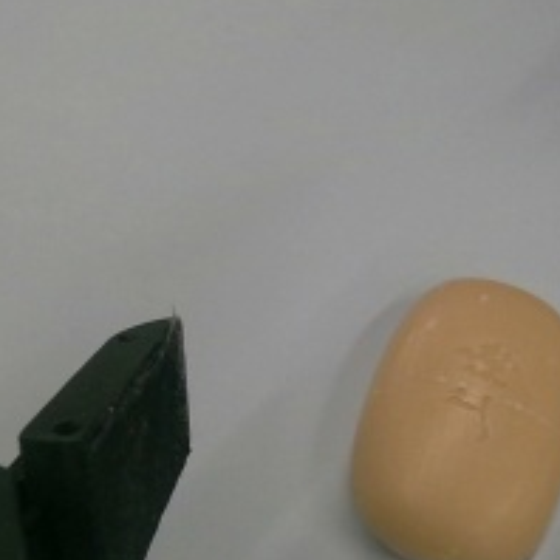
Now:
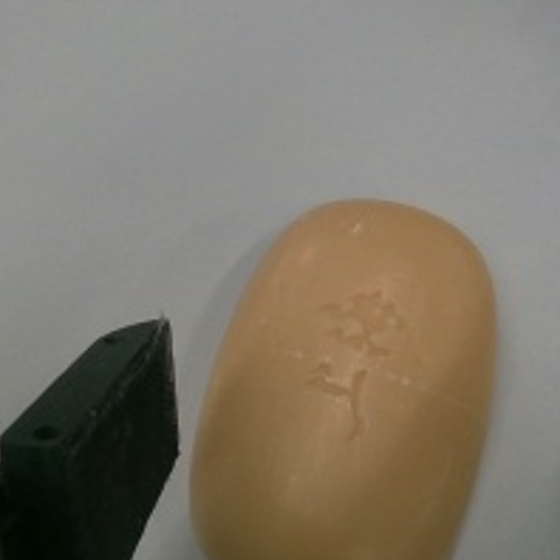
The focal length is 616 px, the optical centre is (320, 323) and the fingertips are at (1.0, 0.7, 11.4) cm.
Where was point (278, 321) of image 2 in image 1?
[425, 354]
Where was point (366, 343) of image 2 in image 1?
[491, 377]
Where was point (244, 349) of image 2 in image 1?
[399, 371]
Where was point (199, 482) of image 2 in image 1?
[360, 460]
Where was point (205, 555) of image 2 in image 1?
[353, 513]
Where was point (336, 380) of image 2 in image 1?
[469, 400]
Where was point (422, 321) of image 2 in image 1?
[531, 367]
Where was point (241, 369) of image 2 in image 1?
[397, 384]
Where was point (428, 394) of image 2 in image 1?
[534, 417]
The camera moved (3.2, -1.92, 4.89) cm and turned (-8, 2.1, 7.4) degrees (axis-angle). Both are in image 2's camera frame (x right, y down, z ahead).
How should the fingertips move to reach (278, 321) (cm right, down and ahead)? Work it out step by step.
Match in image 1: (425, 354)
Lens distortion: small
Corrected for the turn = (425, 354) rotated by (8, -2.1, -7.4) degrees = (400, 256)
Parallax in x = 400 − 278 = 122 px
Pixels from centre = 400 − 320 = 80 px
Depth = (focal length × move right − pixels from centre × move ahead) ÷ parallax = (616 × 3.2 − 80 × 4.89) ÷ 122 = (1971.2 − 391.2) ÷ 122 = 1580 ÷ 122 = 13.0 cm
Right of the camera = (x − centre x) × depth ÷ focal length = (278 − 320) × 13.0 ÷ 616 = -0.9 cm
Down from the camera = (y − centre y) × depth ÷ focal length = (321 − 323) × 13.0 ÷ 616 = 0.0 cm
Offset = (right, down, depth) − fingertips = (-0.9, 0.0, 13.0) − (1.0, 0.7, 11.4) = (-1.9, -0.7, 1.6) cm
Between the fingers? no
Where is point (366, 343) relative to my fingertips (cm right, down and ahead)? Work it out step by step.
Match in image 1: (491, 377)
Lens distortion: small
Corrected for the turn = (491, 377) rotated by (8, -2.1, -7.4) degrees = (467, 270)
Parallax in x = 467 − 366 = 101 px
Pixels from centre = 467 − 320 = 147 px
Depth = (focal length × move right − pixels from centre × move ahead) ÷ parallax = (616 × 3.2 − 147 × 4.89) ÷ 101 = (1971.2 − 718.83) ÷ 101 = 1252.37 ÷ 101 = 12.4 cm
Right of the camera = (x − centre x) × depth ÷ focal length = (366 − 320) × 12.4 ÷ 616 = 0.9 cm
Down from the camera = (y − centre y) × depth ÷ focal length = (343 − 323) × 12.4 ÷ 616 = 0.4 cm
Offset = (right, down, depth) − fingertips = (0.9, 0.4, 12.4) − (1.0, 0.7, 11.4) = (-0.1, -0.3, 1.0) cm
Between the fingers? maybe
